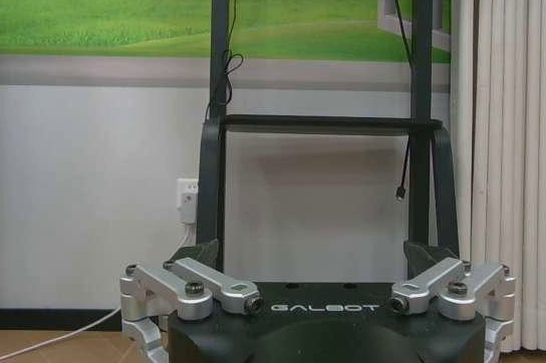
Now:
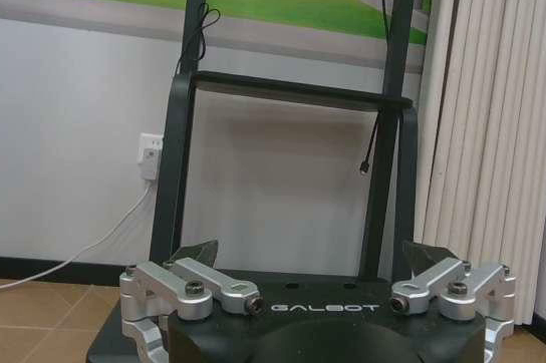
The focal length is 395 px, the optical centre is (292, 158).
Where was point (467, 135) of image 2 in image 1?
[505, 150]
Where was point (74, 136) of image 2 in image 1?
[116, 187]
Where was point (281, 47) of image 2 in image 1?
[305, 82]
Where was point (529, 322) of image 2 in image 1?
out of view
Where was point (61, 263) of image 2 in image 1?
[112, 311]
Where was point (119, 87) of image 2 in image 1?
[155, 137]
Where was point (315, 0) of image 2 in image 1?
[334, 33]
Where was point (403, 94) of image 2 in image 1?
[432, 116]
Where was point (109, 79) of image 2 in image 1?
[145, 130]
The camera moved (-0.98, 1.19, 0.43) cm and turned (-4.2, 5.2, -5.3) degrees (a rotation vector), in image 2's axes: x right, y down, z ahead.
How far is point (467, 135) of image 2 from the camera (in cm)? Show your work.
Same point in image 1: (505, 150)
Lens distortion: small
Without the rotation = (505, 150) rotated by (4.2, -5.2, 5.3) degrees = (462, 139)
Parallax in x = 462 - 467 = -5 px, too small to triangulate
Depth: about 103.0 cm
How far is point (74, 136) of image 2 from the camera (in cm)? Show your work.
Same point in image 1: (116, 187)
Lens distortion: small
Without the rotation = (116, 187) rotated by (4.2, -5.2, 5.3) degrees = (71, 140)
Parallax in y = 140 - 136 = 4 px, too small to triangulate
Depth: about 105.2 cm
